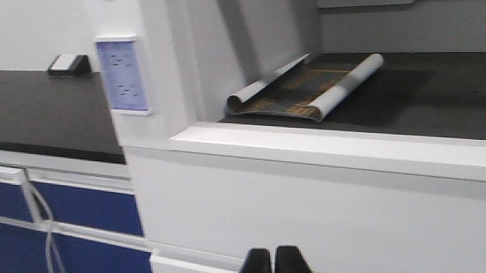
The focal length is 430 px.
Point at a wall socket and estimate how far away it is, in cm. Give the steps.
Position in the image: (124, 87)
Opposite edges: (113, 39), (130, 112)
Size in pixels = sqrt((130 - 113)^2 + (112 - 39)^2) = 75 px
Real size ≈ 10.5 cm
Depth = focal length * real size / size in pixels = 430 * 10.5 / 75 = 60.2 cm
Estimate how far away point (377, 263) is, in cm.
62.1
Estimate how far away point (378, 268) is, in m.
0.624
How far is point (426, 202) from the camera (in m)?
0.552
